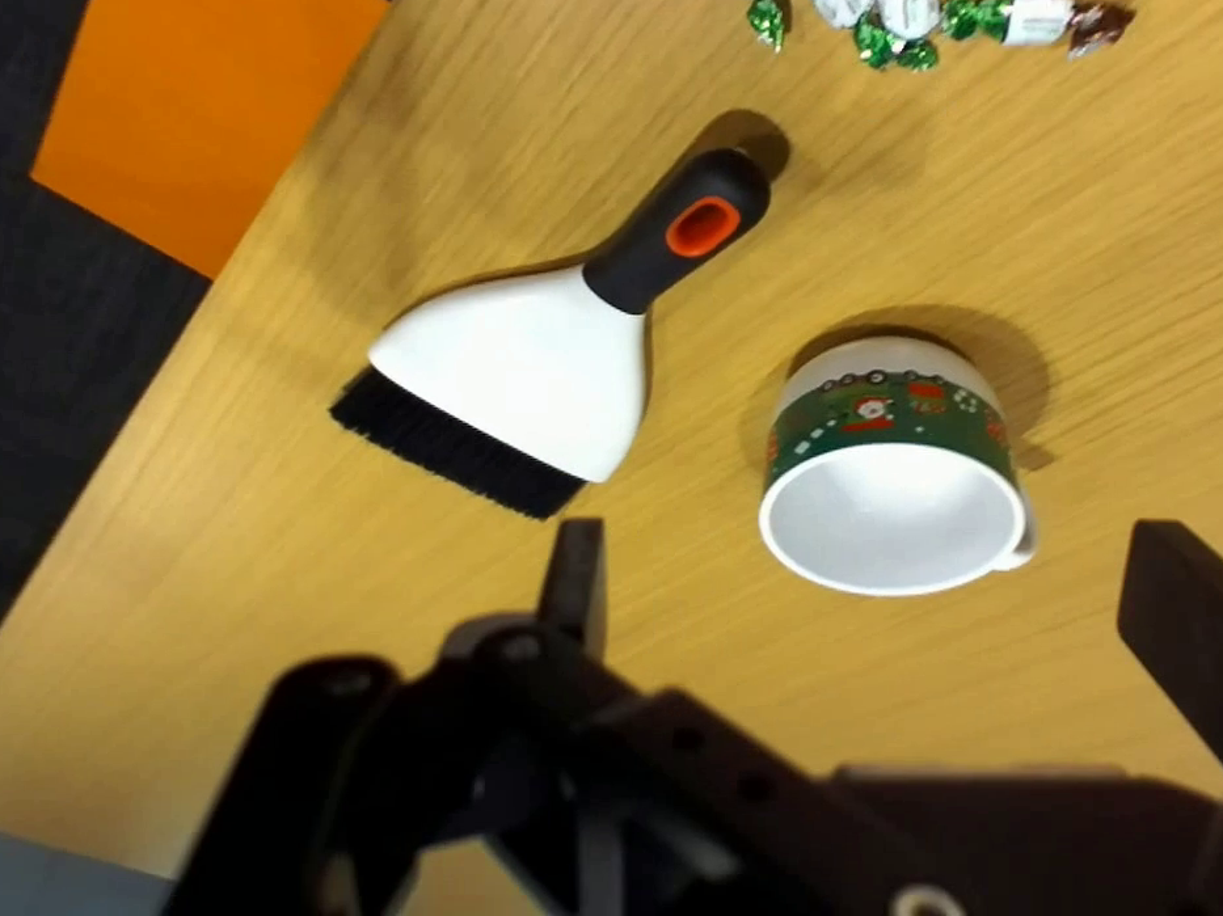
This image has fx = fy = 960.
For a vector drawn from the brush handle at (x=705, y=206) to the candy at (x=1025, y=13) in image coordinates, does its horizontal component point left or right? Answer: Right
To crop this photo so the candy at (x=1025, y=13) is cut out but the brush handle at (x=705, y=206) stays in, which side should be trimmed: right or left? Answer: Right
